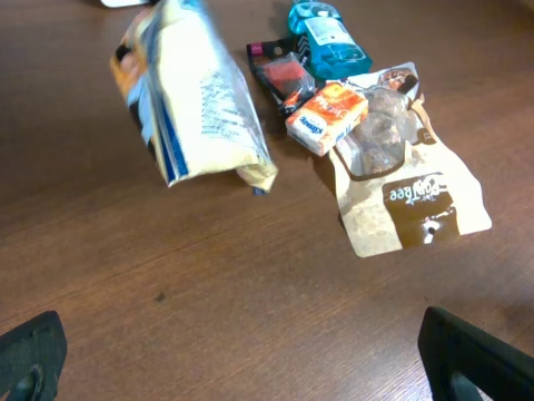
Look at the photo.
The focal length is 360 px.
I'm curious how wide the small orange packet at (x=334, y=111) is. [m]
0.054 m.

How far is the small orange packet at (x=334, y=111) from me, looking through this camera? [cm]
37.6 cm.

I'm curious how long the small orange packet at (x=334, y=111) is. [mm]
78 mm.

